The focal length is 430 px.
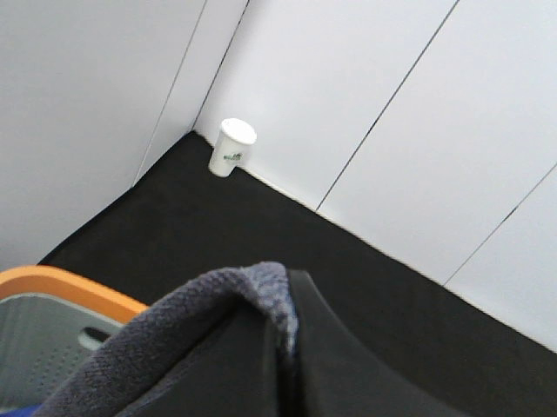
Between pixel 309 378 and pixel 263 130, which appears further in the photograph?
pixel 263 130

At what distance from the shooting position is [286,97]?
1030 mm

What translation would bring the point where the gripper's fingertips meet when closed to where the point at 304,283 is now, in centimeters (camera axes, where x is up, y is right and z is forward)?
(0.8, 0.7, -1.4)

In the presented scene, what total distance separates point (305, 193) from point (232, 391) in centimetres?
106.1

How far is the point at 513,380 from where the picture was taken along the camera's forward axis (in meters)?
0.952

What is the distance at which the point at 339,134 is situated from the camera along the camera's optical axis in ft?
3.421

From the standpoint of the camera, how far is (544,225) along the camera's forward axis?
1.027 m

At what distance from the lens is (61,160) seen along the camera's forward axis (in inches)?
19.85

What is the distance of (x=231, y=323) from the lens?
0.089 m

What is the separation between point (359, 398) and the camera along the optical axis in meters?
0.063

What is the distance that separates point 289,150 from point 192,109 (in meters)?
0.259

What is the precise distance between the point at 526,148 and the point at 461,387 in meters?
0.530

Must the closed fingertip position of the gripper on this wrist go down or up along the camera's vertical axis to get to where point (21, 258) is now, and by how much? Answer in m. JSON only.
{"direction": "down", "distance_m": 0.054}

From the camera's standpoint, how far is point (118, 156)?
2.216 feet

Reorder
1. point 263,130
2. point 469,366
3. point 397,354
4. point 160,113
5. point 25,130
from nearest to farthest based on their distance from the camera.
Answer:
point 25,130, point 160,113, point 397,354, point 469,366, point 263,130

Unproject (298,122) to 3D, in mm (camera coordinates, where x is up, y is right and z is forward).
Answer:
(165, 52, 1049)

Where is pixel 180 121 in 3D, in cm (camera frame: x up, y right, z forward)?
(14.8, -20.8, 93.0)

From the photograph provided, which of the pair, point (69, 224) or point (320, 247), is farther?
point (320, 247)

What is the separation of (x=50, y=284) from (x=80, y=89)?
21.0cm

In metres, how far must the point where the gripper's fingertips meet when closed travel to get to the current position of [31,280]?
0.332

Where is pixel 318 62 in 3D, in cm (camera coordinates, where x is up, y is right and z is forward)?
(29.1, 9.6, 98.3)

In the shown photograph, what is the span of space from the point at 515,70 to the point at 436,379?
0.649 meters

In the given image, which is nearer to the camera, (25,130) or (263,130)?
(25,130)

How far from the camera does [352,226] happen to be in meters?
1.131

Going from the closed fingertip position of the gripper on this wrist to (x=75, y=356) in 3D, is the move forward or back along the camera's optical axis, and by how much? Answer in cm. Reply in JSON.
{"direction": "forward", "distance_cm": 28.9}

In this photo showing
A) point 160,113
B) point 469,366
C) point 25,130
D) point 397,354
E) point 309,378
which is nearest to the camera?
point 309,378

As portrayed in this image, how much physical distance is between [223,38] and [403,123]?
1.474 ft
